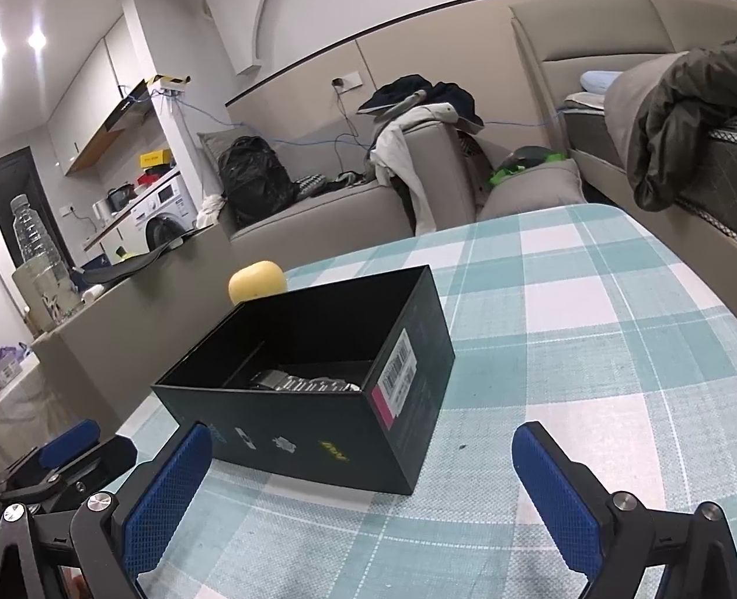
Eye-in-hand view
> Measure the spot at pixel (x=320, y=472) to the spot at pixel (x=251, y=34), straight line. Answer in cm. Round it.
251 centimeters
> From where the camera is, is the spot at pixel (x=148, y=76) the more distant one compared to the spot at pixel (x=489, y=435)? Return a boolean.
true
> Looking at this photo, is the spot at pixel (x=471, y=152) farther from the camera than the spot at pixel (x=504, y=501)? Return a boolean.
true
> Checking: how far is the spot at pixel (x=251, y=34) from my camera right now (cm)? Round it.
177 centimeters
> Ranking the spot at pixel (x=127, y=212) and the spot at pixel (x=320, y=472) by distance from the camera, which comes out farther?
the spot at pixel (x=127, y=212)
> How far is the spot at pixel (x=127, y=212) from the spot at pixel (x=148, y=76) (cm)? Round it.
101 centimeters
